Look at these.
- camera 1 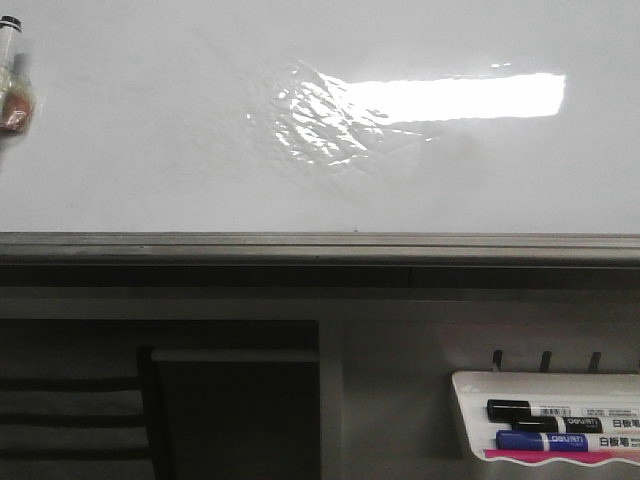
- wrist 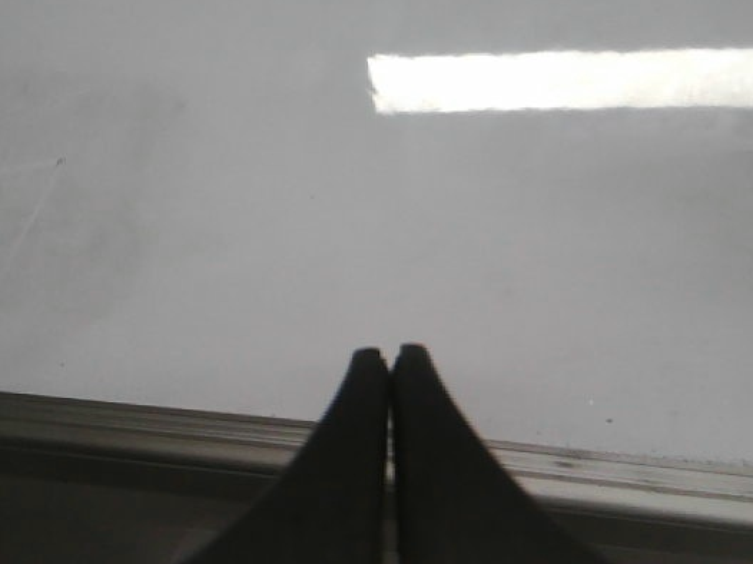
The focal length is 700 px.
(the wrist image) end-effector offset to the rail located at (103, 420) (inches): left: 4.5 / down: 4.3 / forward: 5.4
